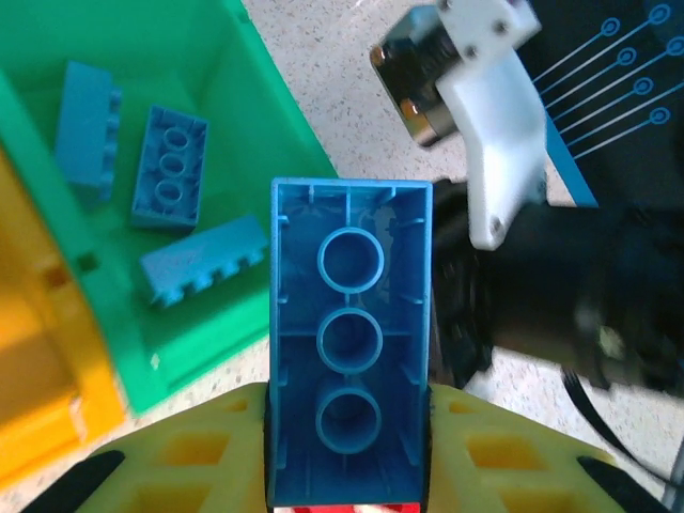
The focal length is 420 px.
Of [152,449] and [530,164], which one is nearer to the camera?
[152,449]

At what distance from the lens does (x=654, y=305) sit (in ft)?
0.35

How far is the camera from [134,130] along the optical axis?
0.23 metres

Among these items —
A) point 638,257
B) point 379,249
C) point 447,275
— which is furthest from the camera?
point 447,275

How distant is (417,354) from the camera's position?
0.09 meters

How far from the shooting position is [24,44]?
191mm

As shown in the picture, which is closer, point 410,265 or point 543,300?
point 410,265

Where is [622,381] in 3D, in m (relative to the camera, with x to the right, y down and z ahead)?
(0.081, 0.036, 0.119)

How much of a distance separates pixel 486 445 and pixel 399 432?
2.4 cm

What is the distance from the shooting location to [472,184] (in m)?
0.13

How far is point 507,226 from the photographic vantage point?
0.449 ft

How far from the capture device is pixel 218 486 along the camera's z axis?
0.06 metres

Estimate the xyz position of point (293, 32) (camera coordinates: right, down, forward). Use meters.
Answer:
(-0.038, -0.177, 0.328)

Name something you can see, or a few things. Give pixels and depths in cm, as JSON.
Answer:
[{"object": "light blue lego", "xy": [350, 342], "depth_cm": 9.3}, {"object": "green container", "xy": [283, 107], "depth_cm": 20.8}]

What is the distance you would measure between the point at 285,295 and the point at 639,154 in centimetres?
53.8

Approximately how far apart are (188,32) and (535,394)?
36.7 cm

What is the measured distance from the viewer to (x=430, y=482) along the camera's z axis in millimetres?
70

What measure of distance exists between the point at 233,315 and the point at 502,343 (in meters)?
0.12
